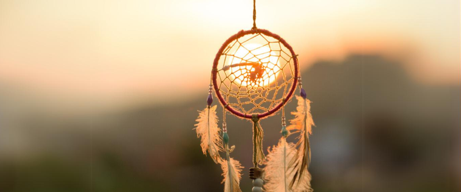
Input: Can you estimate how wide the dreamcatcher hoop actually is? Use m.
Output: The true width of the dreamcatcher hoop is 0.105m.
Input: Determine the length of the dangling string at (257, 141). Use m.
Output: A ruler laid along the dangling string at (257, 141) would read about 0.063m.
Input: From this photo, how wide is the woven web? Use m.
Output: The woven web is roughly 0.098m across.
